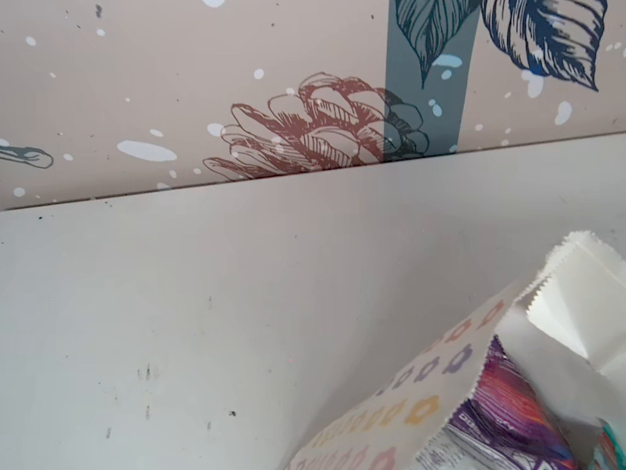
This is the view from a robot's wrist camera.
point column 460, row 62-point column 82, row 220 closer to camera: Point column 460, row 62
point column 436, row 444-point column 93, row 110 closer to camera: Point column 436, row 444
point column 82, row 220 → point column 328, row 284 length: 12.6 inches
